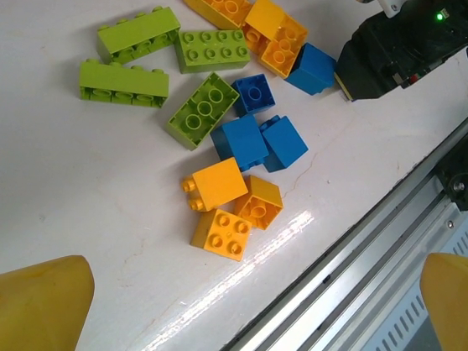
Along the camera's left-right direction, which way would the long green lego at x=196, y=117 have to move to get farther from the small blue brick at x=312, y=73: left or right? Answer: Left.
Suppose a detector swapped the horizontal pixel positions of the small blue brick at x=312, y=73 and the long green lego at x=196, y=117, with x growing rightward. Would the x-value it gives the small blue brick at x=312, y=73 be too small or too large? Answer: Too small.
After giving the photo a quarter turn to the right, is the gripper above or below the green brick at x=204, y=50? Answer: Below.
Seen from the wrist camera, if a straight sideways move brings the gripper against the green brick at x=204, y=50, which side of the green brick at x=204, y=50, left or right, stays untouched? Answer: Left.
